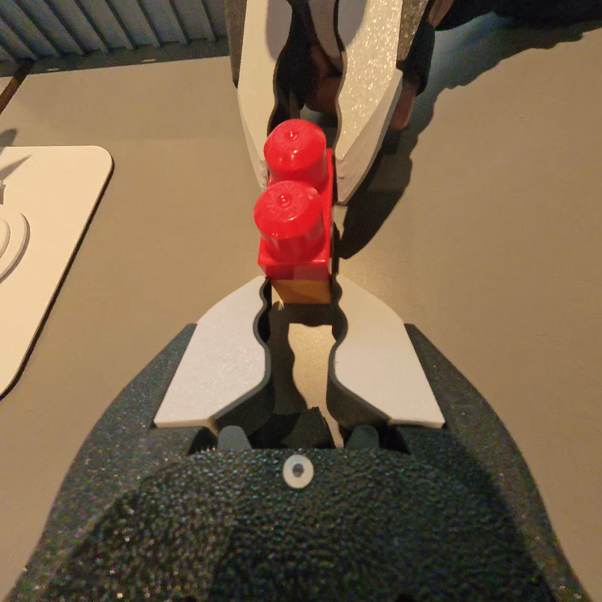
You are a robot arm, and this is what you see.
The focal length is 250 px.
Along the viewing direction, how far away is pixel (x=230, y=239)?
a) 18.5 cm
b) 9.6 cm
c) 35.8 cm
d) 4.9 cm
a) 18.5 cm
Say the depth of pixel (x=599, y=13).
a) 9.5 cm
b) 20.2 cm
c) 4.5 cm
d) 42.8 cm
b) 20.2 cm
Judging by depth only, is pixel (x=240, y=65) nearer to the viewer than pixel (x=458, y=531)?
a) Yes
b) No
b) No
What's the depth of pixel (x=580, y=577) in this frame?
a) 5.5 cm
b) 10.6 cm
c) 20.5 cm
b) 10.6 cm
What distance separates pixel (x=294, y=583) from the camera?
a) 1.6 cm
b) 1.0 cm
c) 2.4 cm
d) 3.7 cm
d) 3.7 cm
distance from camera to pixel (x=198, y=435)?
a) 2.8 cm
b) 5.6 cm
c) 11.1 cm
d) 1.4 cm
b) 5.6 cm
